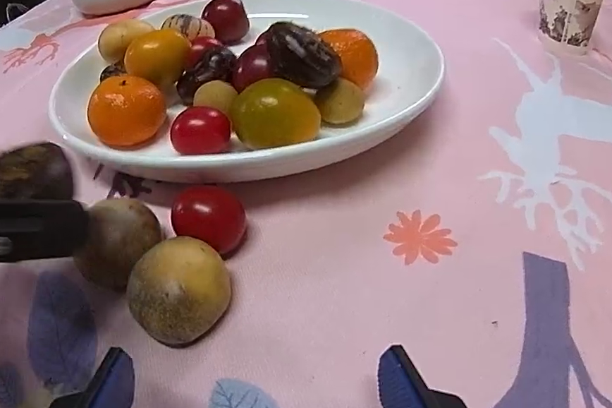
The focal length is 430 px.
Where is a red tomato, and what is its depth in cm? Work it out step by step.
Position in the image: (209, 220)
Edges: (173, 200), (246, 233)
Apparent size = sqrt((246 - 173)^2 + (233 - 200)^2) = 80 px
True size: about 3.4 cm
Depth = focal length * true size / apparent size = 430 * 3.4 / 80 = 18.3 cm
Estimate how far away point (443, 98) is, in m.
0.257
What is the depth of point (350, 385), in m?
0.147
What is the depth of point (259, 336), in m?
0.164
